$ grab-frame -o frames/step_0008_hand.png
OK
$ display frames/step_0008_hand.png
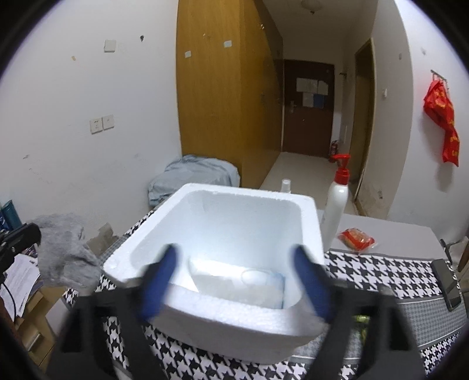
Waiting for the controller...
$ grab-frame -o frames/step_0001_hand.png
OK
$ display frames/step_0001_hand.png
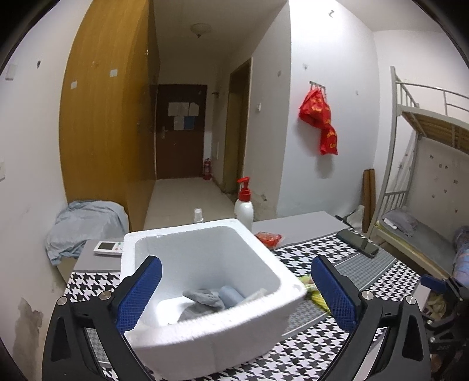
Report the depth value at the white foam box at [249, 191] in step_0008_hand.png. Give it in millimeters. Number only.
232
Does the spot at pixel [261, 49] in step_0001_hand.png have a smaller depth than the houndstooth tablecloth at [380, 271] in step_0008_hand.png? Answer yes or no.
No.
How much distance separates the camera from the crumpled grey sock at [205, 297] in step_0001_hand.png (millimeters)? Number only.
255
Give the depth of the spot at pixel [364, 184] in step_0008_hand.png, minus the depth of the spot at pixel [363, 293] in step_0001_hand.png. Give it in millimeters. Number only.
1580
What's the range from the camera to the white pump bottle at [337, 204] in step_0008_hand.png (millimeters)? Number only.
283
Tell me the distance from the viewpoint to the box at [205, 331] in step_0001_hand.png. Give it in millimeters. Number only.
113
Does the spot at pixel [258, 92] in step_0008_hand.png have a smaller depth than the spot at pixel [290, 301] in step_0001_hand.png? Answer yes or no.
No.
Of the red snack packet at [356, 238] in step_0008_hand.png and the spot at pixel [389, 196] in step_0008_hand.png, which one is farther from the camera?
spot at pixel [389, 196] in step_0008_hand.png
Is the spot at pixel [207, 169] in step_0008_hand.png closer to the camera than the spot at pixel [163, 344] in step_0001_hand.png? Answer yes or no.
No.
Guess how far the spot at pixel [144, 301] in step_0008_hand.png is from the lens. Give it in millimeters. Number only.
63
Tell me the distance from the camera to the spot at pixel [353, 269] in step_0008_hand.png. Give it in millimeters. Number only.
281
